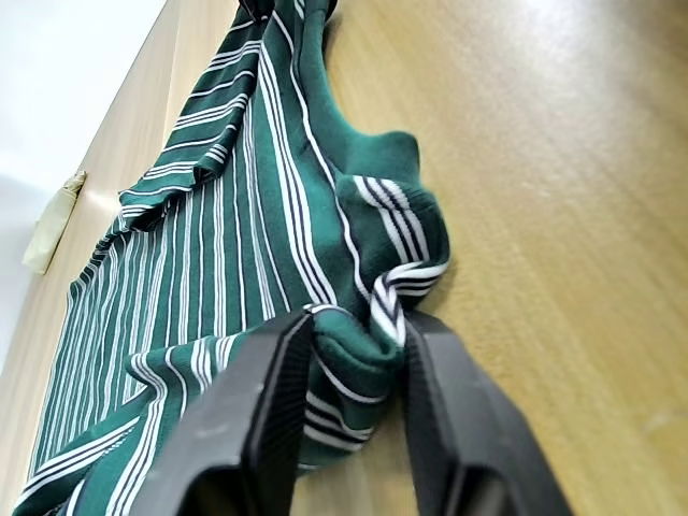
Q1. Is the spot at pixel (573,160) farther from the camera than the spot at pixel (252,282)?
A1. no

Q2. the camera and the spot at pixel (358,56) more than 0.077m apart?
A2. yes

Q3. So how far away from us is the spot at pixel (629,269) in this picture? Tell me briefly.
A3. Roughly 0.075m from the viewpoint.

